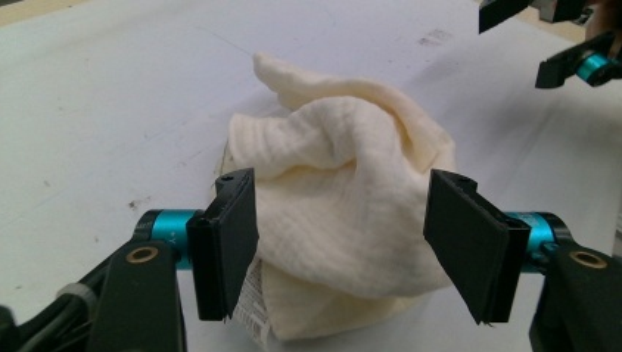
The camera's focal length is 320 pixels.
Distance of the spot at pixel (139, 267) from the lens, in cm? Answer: Roughly 6.2 cm from the viewpoint.
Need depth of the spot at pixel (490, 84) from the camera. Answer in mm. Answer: About 327 mm from the camera.
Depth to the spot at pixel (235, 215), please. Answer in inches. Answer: It's 3.2 in away.
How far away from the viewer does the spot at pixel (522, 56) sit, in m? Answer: Roughly 0.372 m from the viewpoint.
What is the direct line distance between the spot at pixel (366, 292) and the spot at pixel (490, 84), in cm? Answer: About 29.7 cm apart.
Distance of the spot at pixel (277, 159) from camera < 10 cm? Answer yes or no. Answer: no
